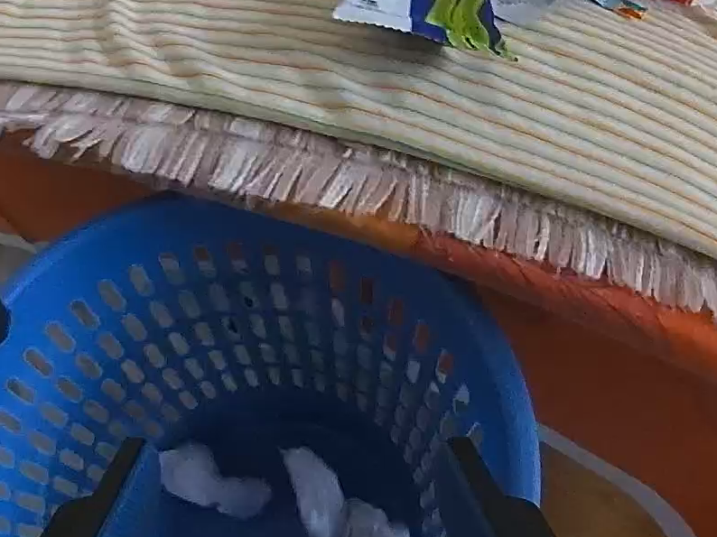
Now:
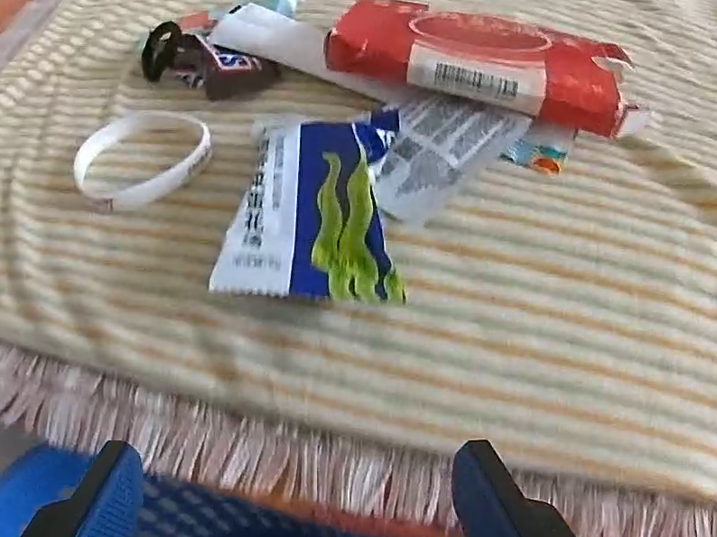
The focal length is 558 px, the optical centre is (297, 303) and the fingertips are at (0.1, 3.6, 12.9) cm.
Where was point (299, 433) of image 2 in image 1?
[407, 163]
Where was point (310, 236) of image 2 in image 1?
[424, 7]
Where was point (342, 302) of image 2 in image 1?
[456, 57]
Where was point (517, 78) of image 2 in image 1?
out of view
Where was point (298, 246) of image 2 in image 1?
[413, 12]
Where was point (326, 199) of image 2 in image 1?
out of view
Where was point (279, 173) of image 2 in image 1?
out of view
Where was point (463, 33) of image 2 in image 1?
out of view
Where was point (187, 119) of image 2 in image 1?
out of view
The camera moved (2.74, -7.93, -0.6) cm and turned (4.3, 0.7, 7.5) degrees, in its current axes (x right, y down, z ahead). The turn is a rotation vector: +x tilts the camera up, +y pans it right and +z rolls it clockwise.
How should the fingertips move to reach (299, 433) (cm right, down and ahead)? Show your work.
In image 1: (407, 163)
Lens distortion: small
Corrected for the turn = (407, 163) rotated by (-4.3, -0.7, -7.5) degrees = (382, 195)
Shift in y = 195 − 433 = -238 px
Pixels from centre = 195 − 303 = -108 px
Depth = (focal length × move down − pixels from centre × move ahead) / shift = (558 × (-7.93) − (-108) × (-0.6)) / (-238) = (-4424.94 − 64.8) / (-238) = -4489.74 / (-238) = 18.9 cm
Right of the camera = (x − centre x) × depth / focal length = (299 − 297) × 18.9 / 558 = 0.1 cm
Down from the camera = (y − centre y) × depth / focal length = (433 − 303) × 18.9 / 558 = 4.4 cm
Offset = (right, down, depth) − fingertips = (0.1, 4.4, 18.9) − (0.1, 3.6, 12.9) = (0.0, 0.8, 6.0) cm
Would closing now pinch that exact spot? no
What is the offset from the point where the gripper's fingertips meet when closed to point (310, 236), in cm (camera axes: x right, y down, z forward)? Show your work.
In image 1: (424, 7)
Lens distortion: too large to triangulate
Depth ≈ 20.2 cm
Right of the camera = (x − centre x) × depth / focal length = (310 − 297) × 20.2 / 558 = 0.5 cm
Down from the camera = (y − centre y) × depth / focal length = (236 − 303) × 20.2 / 558 = -2.4 cm
Offset = (right, down, depth) − fingertips = (0.5, -2.4, 20.2) − (0.1, 3.6, 12.9) = (0.4, -6.0, 7.3) cm
Would closing now pinch that exact spot? no
